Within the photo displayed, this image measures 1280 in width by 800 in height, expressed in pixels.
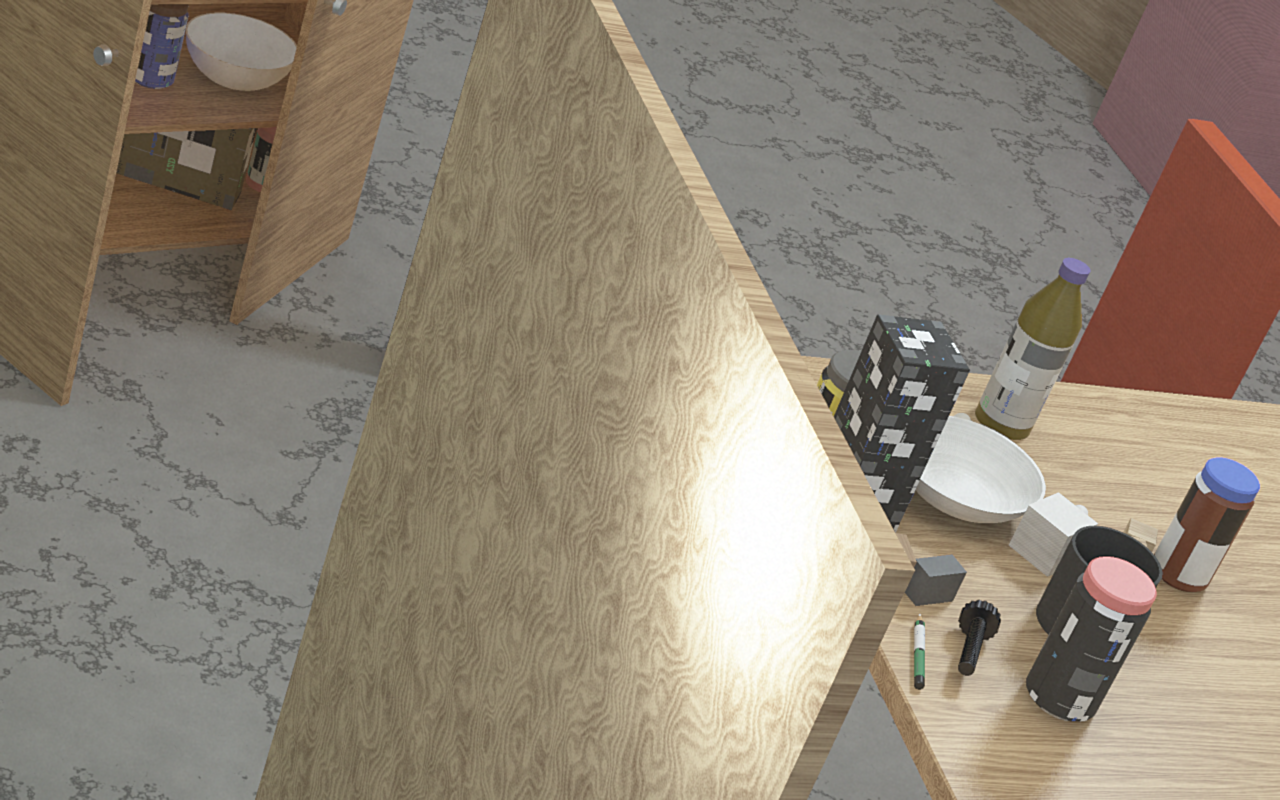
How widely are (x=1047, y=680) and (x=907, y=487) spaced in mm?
245

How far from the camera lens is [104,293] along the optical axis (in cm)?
360.3

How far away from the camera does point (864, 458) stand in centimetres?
220.3

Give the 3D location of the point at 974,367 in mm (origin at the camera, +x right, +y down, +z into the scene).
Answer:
(606, -59, 4236)

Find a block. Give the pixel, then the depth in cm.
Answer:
(935, 580), 217.8 cm

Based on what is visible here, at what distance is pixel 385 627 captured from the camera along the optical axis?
2.289 m

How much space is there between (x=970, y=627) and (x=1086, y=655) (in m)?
0.123

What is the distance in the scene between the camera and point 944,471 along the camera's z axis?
7.843 ft

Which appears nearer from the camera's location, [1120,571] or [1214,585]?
[1120,571]

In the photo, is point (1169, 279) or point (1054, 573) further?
point (1169, 279)

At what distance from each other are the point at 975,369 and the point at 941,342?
81.23 inches

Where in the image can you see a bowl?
(979,475)

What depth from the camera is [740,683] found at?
5.046 ft

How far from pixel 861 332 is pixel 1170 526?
6.217 feet

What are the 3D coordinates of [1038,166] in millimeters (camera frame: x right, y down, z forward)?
(860, -504, 5042)

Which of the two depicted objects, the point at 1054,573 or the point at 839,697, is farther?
the point at 1054,573

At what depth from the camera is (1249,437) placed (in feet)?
8.709

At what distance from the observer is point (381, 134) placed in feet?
14.040

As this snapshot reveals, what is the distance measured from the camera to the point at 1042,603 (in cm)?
222.8
